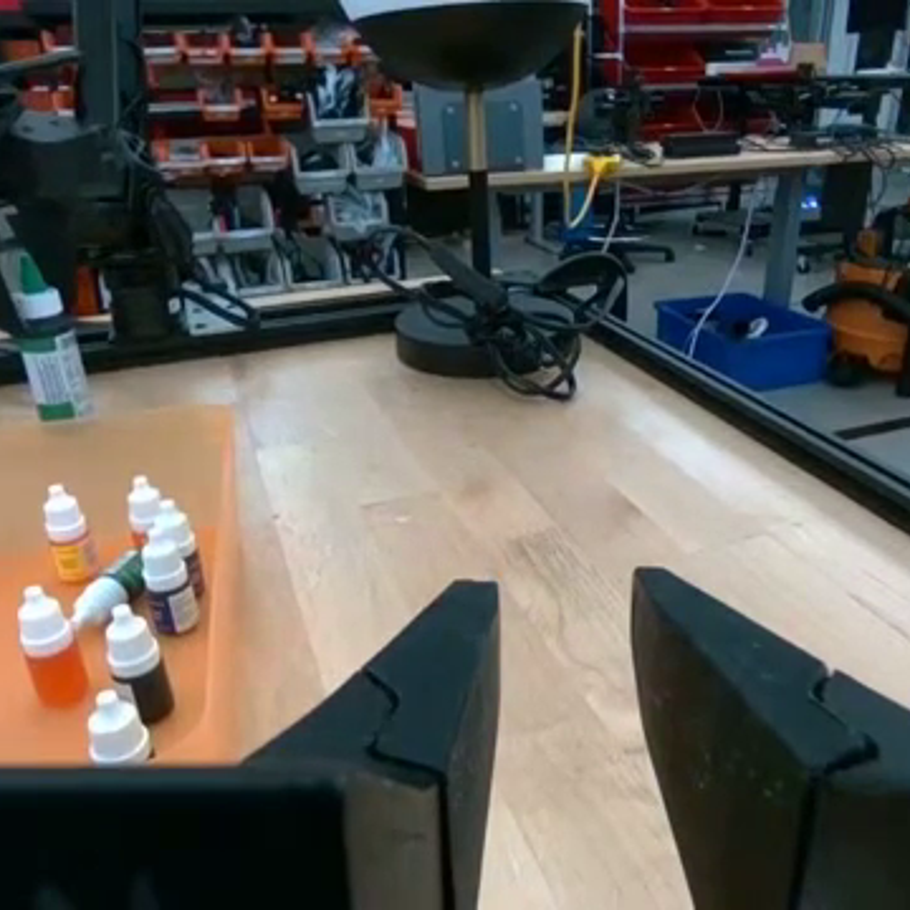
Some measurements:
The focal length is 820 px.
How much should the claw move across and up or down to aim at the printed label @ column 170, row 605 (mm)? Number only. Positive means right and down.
[-148, +126]
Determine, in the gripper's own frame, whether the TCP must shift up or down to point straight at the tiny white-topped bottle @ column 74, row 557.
down
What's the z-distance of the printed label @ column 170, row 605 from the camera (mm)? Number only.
351
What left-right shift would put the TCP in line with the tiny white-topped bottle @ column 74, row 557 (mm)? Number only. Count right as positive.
-208
